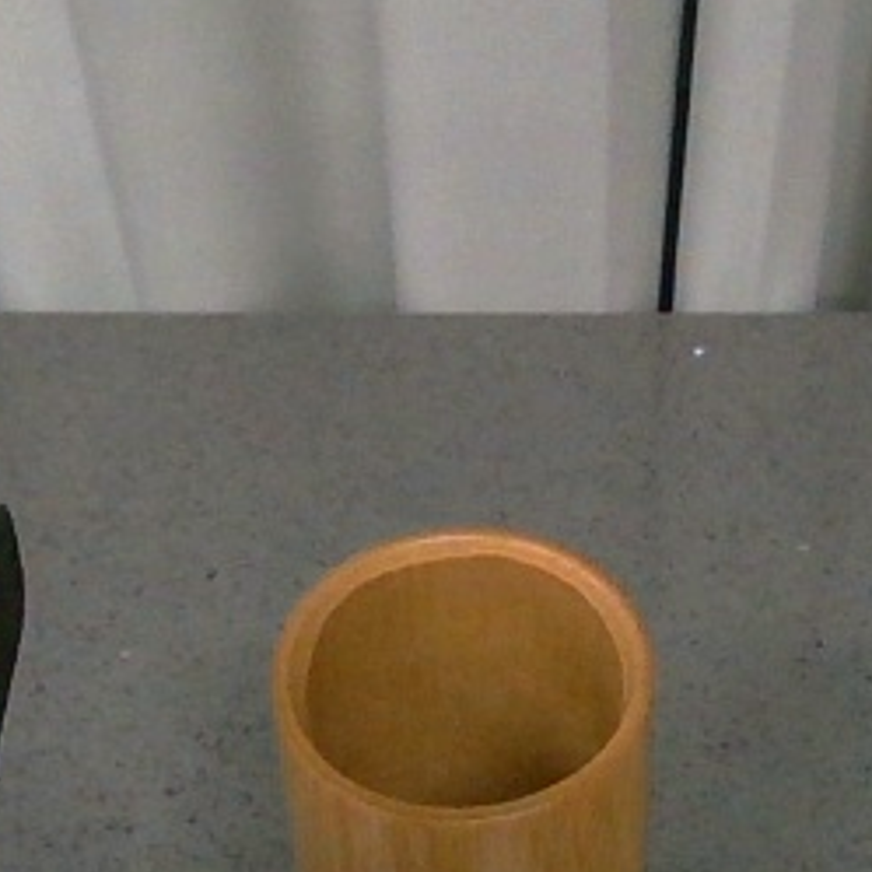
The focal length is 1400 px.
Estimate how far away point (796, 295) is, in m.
0.649
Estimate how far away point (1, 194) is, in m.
0.631
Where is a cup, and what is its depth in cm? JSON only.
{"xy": [464, 674], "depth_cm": 33.5}
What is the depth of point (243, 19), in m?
0.589
